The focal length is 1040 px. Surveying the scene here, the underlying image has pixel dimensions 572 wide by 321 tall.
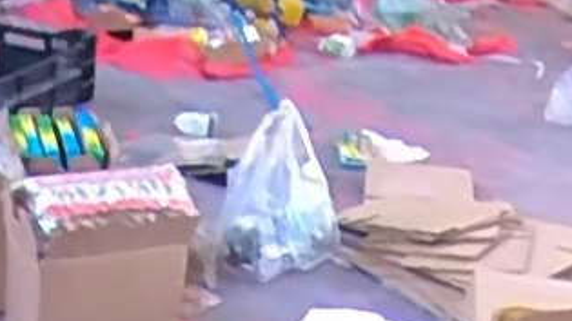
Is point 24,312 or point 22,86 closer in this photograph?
point 24,312

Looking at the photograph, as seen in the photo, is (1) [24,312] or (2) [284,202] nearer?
(1) [24,312]

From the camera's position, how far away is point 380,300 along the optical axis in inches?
68.78

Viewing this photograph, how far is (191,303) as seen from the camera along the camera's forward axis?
164.9 cm

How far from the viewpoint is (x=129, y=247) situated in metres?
1.456

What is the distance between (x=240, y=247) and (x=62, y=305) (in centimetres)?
45.6

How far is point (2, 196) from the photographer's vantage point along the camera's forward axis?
1517mm

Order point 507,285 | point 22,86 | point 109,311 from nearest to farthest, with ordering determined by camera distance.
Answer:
point 109,311
point 507,285
point 22,86

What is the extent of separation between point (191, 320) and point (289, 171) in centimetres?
36.7

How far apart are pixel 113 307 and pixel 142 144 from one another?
33.04 inches

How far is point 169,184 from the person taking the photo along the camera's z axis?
1480 millimetres

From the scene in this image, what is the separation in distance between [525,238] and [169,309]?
2.334 feet

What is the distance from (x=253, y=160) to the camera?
186.9cm

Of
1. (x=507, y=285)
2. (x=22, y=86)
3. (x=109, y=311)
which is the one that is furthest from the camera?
(x=22, y=86)

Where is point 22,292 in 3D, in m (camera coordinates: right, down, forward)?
(-0.382, 0.192, 1.498)

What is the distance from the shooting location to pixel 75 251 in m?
1.400

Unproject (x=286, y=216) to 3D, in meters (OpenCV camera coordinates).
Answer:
(0.000, 0.100, 1.850)

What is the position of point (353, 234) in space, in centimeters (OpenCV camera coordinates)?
(12.9, 14.3, 199.3)

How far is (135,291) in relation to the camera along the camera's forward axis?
1519 millimetres

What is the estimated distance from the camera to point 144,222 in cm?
143.3

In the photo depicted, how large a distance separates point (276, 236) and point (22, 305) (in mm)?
506

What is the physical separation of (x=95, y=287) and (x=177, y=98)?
1.447 m
